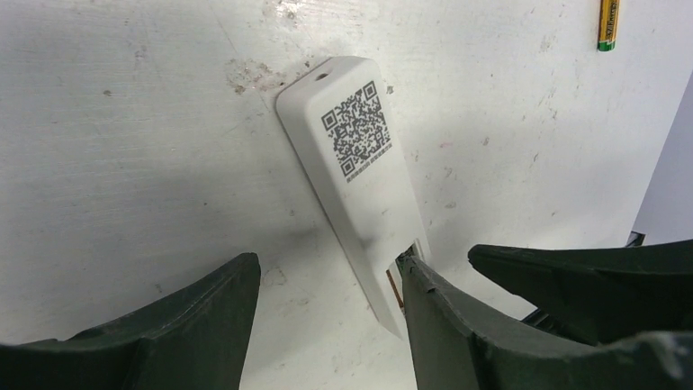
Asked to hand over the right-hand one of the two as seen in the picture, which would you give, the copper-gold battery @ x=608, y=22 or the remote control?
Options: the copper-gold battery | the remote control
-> the copper-gold battery
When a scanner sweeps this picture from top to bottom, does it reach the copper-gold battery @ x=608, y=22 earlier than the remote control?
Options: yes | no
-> yes
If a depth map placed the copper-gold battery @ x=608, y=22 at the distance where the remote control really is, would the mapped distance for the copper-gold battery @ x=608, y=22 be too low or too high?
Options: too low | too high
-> too low
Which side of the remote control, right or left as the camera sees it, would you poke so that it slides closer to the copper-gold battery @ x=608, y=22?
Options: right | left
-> left
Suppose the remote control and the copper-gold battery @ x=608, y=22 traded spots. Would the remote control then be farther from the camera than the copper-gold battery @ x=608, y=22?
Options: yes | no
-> yes
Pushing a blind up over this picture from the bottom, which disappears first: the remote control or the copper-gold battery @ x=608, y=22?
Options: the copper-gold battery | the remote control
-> the remote control
